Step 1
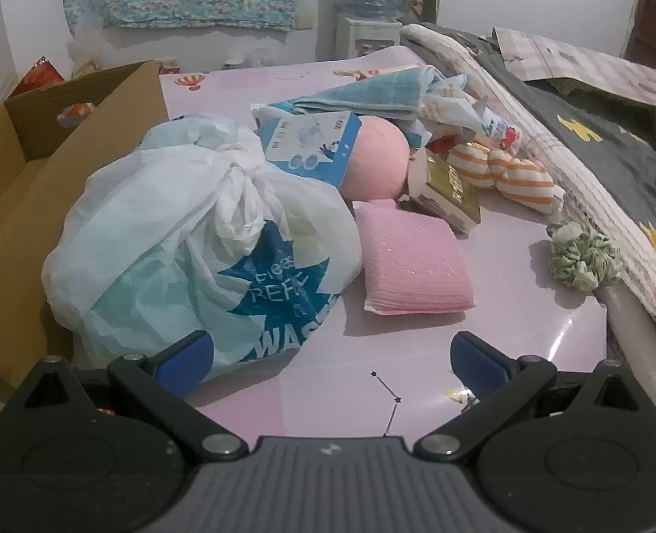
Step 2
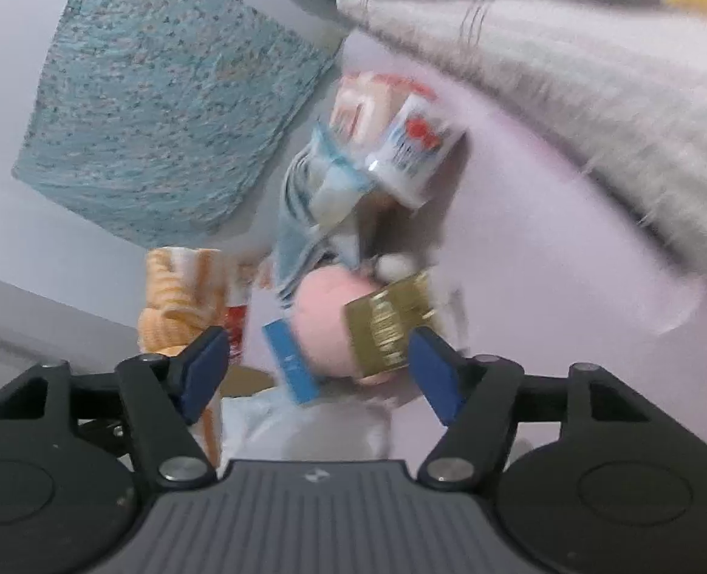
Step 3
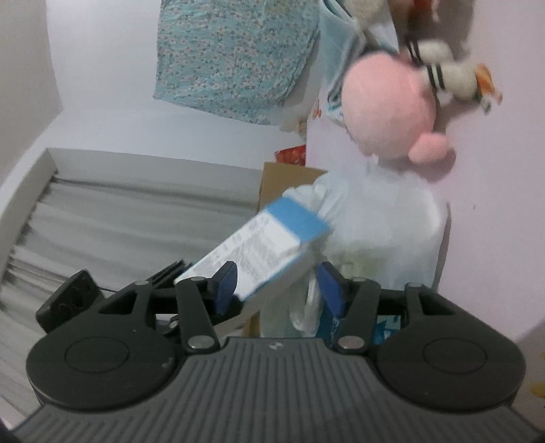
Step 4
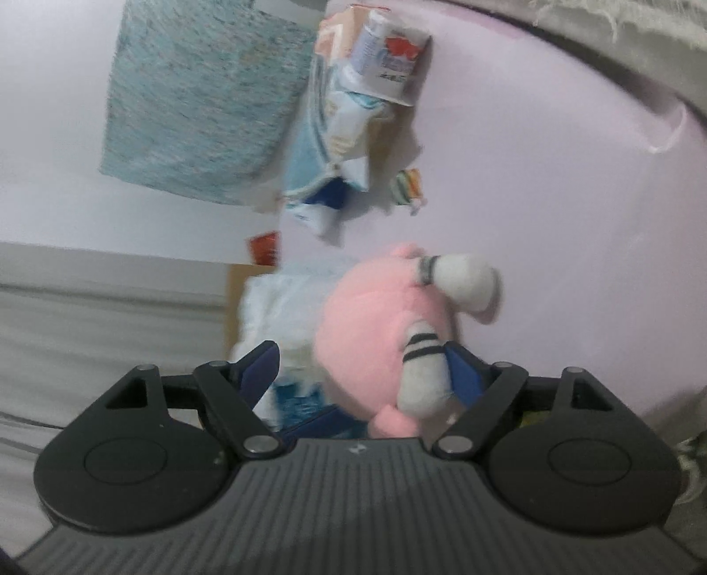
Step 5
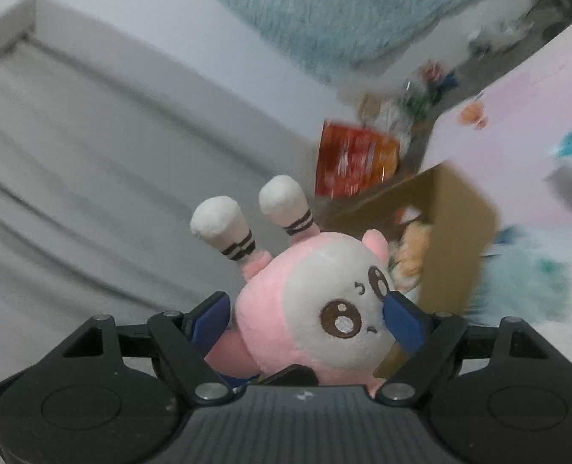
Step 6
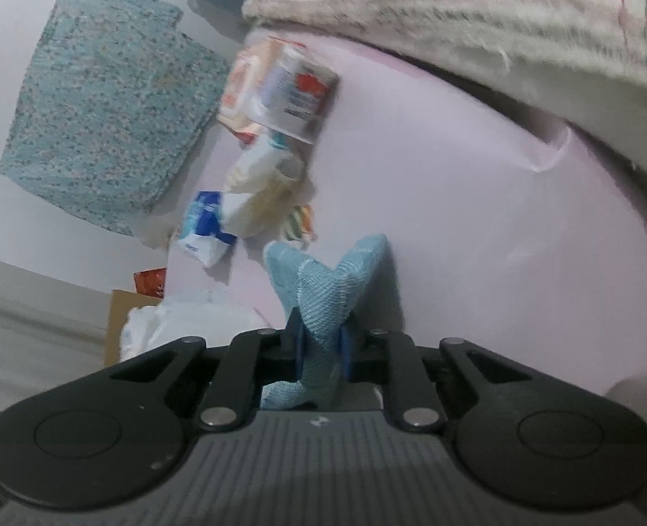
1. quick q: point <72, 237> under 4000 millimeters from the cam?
yes
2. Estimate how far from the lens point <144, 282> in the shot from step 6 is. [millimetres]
1682
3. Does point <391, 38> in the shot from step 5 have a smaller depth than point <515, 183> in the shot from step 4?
no
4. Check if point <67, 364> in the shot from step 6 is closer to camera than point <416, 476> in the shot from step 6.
no
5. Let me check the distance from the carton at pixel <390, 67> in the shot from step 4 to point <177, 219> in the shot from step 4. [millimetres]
2140
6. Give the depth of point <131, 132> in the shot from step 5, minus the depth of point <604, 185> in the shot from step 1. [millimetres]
1362
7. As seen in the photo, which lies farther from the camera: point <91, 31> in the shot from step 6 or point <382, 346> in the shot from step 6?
point <91, 31> in the shot from step 6
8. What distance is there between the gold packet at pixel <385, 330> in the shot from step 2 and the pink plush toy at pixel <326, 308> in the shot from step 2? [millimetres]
66
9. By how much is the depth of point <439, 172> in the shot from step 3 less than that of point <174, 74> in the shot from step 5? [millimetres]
1534
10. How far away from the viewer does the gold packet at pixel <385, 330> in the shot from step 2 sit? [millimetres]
260
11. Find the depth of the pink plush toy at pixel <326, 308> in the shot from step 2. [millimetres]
314
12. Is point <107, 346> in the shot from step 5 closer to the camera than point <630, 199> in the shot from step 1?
yes
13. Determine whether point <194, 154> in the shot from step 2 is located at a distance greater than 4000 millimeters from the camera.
no
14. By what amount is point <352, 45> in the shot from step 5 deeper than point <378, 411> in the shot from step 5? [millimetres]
1547
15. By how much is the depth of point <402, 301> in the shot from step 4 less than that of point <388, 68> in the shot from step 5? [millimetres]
1446
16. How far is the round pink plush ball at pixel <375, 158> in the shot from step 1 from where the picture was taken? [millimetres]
319
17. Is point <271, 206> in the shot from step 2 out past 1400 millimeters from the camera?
yes
